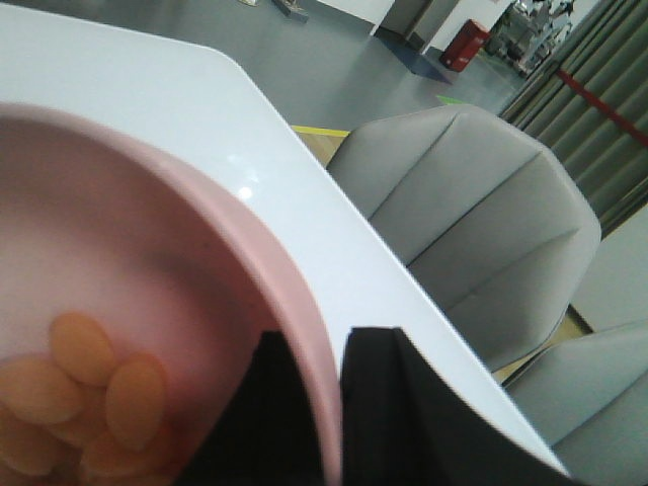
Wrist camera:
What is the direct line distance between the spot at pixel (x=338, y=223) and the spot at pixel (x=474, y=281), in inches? roughly 13.4 inches
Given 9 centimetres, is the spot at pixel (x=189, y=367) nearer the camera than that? no
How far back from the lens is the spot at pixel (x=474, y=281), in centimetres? roughly 87.8 centimetres
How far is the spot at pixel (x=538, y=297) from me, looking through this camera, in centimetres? roughly 77.8 centimetres
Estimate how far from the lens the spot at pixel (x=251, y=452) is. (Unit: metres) roughly 0.078 metres
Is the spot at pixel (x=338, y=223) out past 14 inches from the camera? yes
